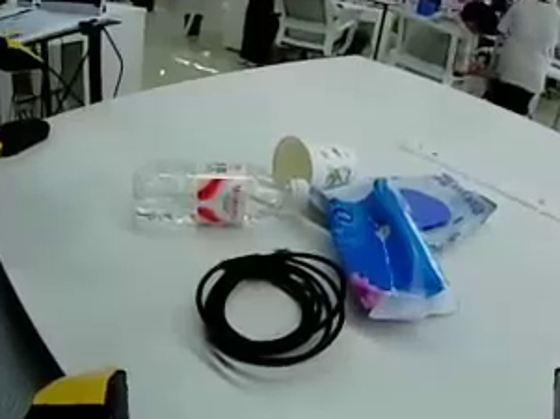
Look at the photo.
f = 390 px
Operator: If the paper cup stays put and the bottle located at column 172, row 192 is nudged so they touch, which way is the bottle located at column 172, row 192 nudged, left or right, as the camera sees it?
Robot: Right
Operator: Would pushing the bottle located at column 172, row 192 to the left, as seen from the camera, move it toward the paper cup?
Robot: No
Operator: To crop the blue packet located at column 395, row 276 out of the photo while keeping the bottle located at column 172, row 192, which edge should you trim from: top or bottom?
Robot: Bottom
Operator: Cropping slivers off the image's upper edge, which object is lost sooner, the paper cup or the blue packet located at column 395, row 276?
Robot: The paper cup
